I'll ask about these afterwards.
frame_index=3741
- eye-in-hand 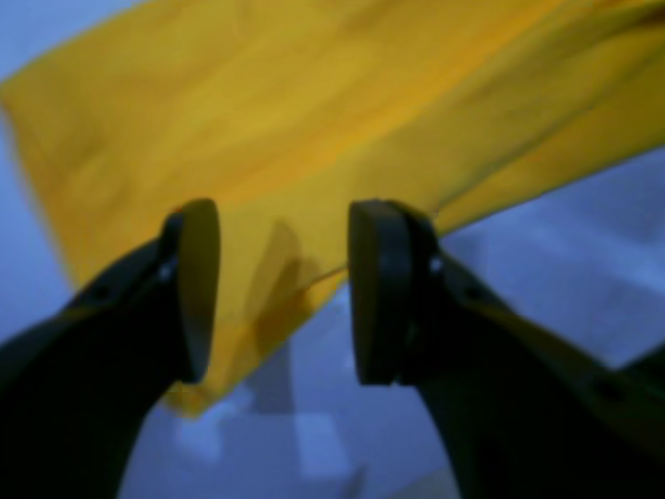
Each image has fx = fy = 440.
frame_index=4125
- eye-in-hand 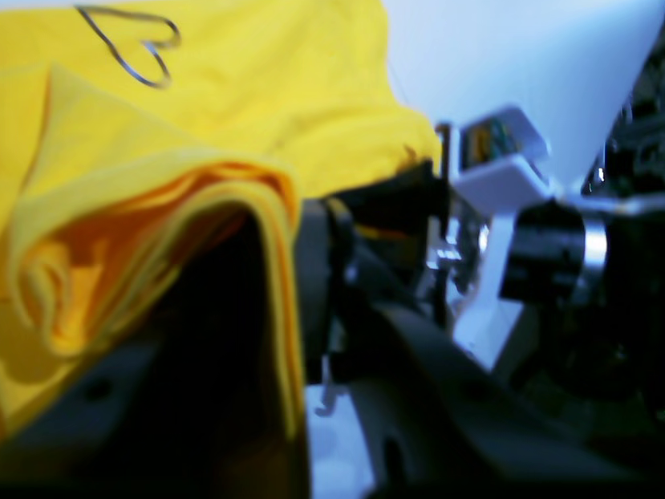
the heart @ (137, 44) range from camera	0.219 m
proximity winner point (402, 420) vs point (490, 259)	Point (402, 420)
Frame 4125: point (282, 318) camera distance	0.094 m
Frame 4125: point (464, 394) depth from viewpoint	0.066 m
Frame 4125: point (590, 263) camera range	0.229 m
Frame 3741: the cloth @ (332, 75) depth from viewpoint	0.193 m
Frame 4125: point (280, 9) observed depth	0.285 m
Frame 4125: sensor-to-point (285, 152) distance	0.264 m
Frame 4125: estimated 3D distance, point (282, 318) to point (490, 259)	0.139 m
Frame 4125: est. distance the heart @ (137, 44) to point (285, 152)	0.098 m
